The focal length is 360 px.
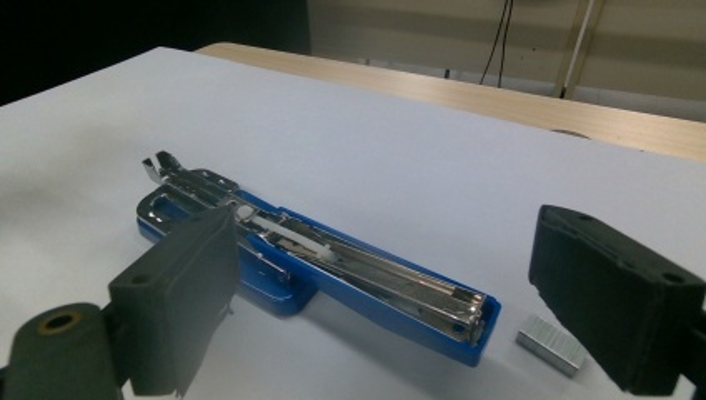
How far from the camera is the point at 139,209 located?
0.221 metres

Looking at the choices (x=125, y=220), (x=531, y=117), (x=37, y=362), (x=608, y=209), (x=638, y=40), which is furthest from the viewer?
(x=638, y=40)

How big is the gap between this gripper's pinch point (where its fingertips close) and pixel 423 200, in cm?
12.1

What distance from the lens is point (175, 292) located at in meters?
0.066

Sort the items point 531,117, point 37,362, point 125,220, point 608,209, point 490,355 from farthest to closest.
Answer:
point 531,117 → point 125,220 → point 608,209 → point 490,355 → point 37,362

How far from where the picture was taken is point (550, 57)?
47.81 inches

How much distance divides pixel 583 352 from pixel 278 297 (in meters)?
0.130

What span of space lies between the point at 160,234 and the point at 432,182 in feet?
0.559

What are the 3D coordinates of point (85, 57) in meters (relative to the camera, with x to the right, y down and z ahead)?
(-0.543, -0.288, 0.730)

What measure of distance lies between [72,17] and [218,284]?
0.878 metres

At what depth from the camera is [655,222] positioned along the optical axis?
0.647 ft

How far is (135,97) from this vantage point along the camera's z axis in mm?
398

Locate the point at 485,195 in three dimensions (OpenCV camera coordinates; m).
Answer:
(0.083, -0.002, 0.226)

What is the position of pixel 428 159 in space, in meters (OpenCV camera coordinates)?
(0.055, -0.029, 0.261)

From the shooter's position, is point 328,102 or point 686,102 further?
point 686,102

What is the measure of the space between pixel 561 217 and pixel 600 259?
14 millimetres

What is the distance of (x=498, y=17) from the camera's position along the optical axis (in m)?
1.206

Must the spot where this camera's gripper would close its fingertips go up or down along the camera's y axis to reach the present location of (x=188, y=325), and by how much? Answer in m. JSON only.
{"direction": "down", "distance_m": 0.018}

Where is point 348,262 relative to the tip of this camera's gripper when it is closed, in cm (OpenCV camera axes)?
(-1.0, 2.0, 4.2)

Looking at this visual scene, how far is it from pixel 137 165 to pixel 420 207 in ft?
0.747

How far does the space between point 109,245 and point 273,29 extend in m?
1.065

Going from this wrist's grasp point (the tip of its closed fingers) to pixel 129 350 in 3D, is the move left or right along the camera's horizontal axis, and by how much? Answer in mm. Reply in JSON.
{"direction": "left", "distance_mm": 48}

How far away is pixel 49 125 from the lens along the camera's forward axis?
0.364 metres

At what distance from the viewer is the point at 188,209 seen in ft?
0.675

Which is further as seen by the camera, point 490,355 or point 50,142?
point 50,142

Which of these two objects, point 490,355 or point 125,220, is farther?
point 125,220

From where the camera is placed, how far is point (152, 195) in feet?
0.743
